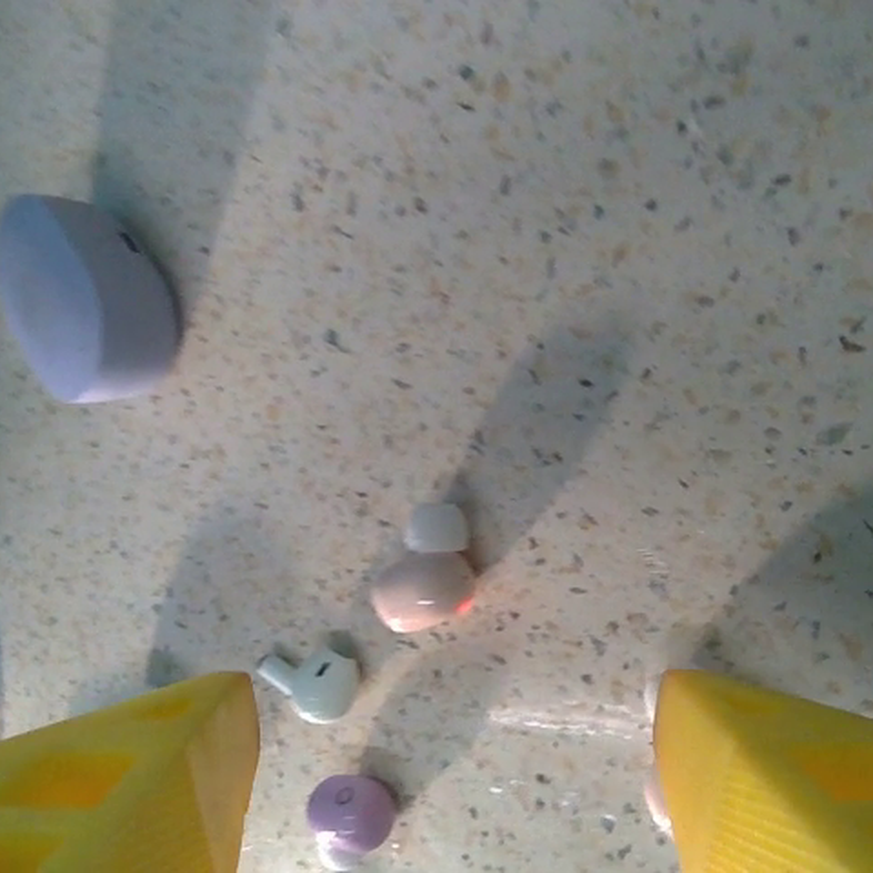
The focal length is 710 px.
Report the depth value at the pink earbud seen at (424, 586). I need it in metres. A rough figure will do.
Approximately 0.13 metres.
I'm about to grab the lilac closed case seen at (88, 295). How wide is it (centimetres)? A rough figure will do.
Approximately 4 centimetres.
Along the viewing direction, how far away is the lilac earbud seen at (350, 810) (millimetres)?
Approximately 156 millimetres.
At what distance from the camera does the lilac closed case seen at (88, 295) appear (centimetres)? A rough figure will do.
Approximately 17 centimetres.
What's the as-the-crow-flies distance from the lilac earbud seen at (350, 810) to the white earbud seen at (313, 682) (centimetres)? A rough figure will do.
Approximately 3 centimetres.
